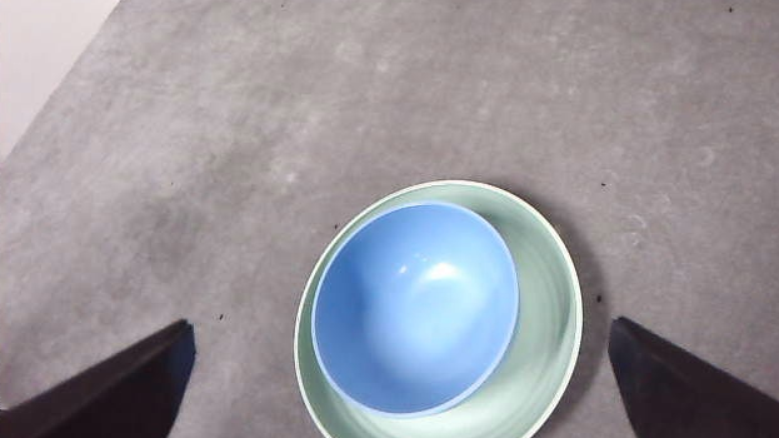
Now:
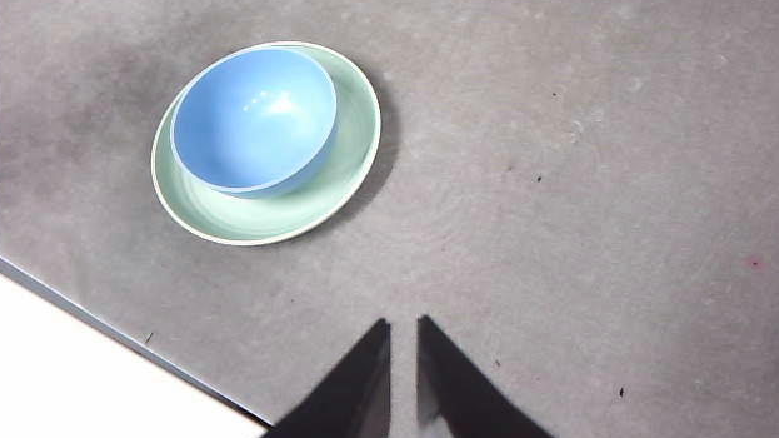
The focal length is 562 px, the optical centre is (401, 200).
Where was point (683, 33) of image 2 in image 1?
[760, 78]
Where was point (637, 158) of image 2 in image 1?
[725, 256]
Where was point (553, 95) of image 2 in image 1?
[602, 186]
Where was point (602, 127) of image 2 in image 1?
[670, 219]
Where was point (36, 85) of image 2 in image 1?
[84, 253]
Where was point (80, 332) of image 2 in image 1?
out of view
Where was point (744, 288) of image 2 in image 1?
out of view
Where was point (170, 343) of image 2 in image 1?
out of view
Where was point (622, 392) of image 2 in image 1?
out of view
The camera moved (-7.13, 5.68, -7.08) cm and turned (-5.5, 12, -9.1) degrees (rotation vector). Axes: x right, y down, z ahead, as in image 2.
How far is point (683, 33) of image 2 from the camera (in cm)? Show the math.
Match in image 1: (760, 78)
Lens distortion: small
With the camera's turn undone = (760, 78) rotated by (5.5, -12, 9.1) degrees = (634, 81)
Disparity in x = 634 - 683 = -49 px
Pixels from centre = 634 - 401 = 233 px
Depth = (focal length * move right - pixels from centre * move ahead) / disparity = (562 * (-7.13) - 233 * (-7.08)) / (-49) = (-4007.06 - (-1649.64)) / (-49) = -2357.42 / (-49) = 48.1 cm
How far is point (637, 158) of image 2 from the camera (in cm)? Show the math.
Match in image 1: (725, 256)
Lens distortion: small
With the camera's turn undone = (725, 256) rotated by (5.5, -12, 9.1) degrees = (574, 236)
Disparity in y = 236 - 158 = 78 px
Pixels from centre = 236 - 200 = 36 px
Depth = (focal length * move down - pixels from centre * move ahead) / disparity = (562 * 5.68 - 36 * (-7.08)) / 78 = (3192.16 - (-254.88)) / 78 = 3447.04 / 78 = 44.2 cm
